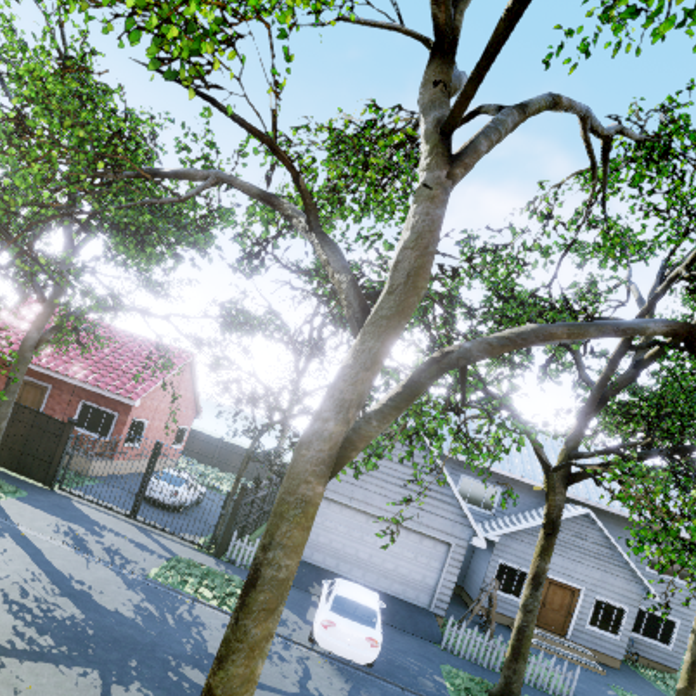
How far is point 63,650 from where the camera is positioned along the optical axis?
876 centimetres

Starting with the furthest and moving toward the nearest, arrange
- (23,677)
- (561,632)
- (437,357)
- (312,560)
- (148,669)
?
(561,632) > (312,560) > (148,669) > (23,677) > (437,357)

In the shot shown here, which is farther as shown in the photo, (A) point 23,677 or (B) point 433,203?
(A) point 23,677

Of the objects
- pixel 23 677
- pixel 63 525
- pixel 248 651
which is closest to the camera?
pixel 248 651

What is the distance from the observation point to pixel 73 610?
10.3 metres

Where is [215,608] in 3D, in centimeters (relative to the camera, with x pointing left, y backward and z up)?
(346, -1354, -681)

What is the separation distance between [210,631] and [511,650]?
8.04m

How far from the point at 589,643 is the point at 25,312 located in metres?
31.3

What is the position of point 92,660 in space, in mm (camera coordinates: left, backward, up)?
(4510, -8824, -5543)

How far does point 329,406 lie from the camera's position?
5.60 meters

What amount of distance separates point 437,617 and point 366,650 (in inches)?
276

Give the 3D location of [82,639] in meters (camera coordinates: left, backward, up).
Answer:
(4.97, -9.36, -5.48)

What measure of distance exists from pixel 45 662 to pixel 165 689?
2086 millimetres

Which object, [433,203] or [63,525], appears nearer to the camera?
[433,203]

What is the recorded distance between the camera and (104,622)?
1036 cm

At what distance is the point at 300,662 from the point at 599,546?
16728 mm

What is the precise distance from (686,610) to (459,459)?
39.1ft

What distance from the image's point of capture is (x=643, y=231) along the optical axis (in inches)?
488

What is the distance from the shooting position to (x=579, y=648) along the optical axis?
23.1 metres

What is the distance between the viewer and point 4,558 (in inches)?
451

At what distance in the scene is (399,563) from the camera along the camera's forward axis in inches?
771

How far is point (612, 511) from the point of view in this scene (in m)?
26.9
